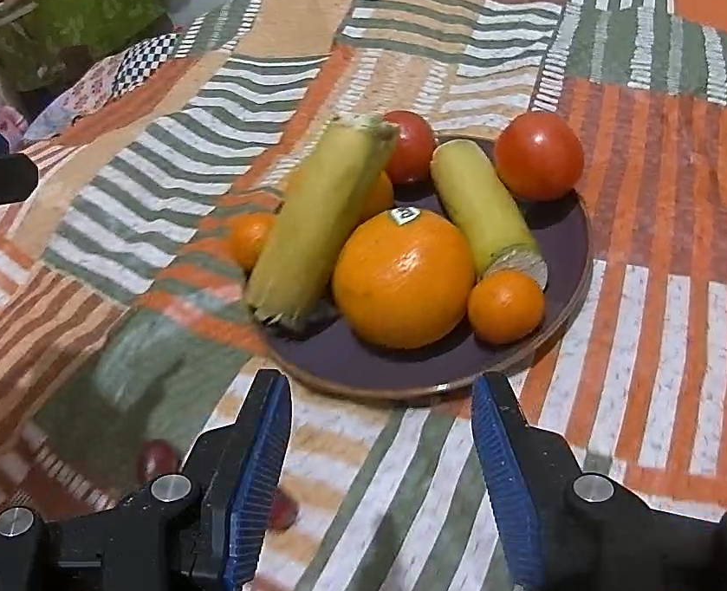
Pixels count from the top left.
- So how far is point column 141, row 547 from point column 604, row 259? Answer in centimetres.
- 26.2 centimetres
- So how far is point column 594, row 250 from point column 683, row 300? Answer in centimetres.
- 5.7 centimetres
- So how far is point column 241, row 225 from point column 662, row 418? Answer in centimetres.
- 23.6 centimetres
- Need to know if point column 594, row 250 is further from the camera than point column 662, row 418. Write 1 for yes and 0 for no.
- 1
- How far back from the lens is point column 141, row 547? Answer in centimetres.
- 6.6 centimetres
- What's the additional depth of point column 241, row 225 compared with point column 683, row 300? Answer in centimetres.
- 5.3 centimetres
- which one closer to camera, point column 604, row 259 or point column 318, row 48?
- Point column 604, row 259
